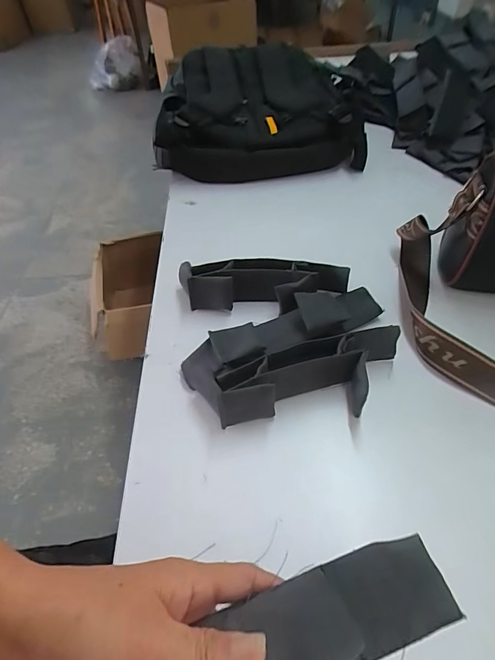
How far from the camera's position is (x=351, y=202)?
0.65 m

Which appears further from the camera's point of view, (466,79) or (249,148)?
(466,79)

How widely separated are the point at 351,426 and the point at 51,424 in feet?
4.00

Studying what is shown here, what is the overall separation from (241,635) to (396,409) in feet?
0.84

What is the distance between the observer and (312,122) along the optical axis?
66.9 cm

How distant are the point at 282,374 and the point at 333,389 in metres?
0.06

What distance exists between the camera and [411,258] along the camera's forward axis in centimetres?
54.0

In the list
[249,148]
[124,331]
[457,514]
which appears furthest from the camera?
[124,331]

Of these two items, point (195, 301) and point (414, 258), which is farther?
point (414, 258)

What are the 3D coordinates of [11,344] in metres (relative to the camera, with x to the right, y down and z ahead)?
(-0.937, 0.058, 1.632)

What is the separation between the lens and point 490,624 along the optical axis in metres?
0.28

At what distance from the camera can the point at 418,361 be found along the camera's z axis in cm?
42.0

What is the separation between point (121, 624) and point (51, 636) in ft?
0.09

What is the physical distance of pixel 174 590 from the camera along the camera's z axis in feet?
0.64

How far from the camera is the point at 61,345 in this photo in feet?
5.19

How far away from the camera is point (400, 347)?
42.4 centimetres

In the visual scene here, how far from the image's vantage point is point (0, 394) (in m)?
1.44

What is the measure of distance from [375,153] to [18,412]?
131.0 centimetres

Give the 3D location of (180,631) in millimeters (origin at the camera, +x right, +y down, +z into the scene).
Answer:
(-29, 130, 178)

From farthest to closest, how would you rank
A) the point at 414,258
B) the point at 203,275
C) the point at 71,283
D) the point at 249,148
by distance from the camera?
the point at 71,283, the point at 249,148, the point at 414,258, the point at 203,275

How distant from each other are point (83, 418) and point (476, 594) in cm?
126.2

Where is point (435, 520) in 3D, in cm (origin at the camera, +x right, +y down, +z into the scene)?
(14.9, 15.0, 32.4)

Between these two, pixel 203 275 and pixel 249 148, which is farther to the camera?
pixel 249 148
